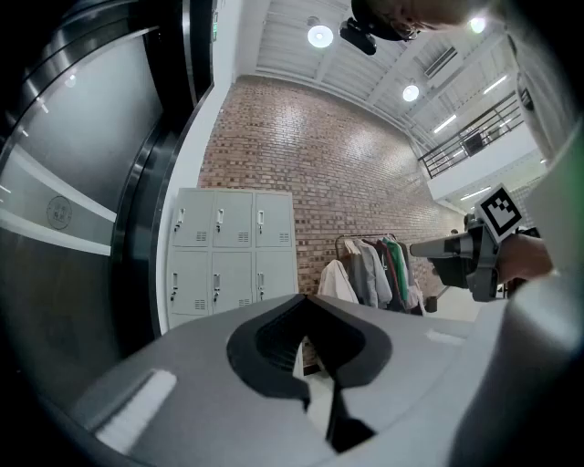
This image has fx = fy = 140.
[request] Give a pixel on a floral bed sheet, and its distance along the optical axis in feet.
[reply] floral bed sheet not found
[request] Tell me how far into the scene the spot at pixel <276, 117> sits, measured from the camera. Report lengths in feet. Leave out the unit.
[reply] 6.0
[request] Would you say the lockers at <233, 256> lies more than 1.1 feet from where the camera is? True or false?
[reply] true
